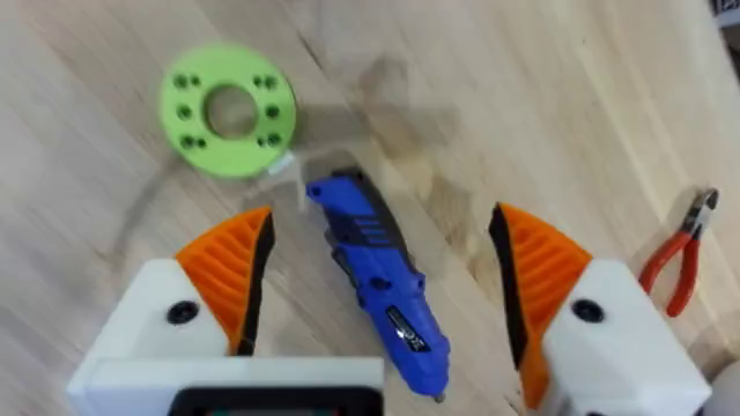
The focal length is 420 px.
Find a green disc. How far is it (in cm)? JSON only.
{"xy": [214, 67], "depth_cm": 27.9}
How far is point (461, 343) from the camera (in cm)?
39.0
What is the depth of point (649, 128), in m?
0.390
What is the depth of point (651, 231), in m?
0.415
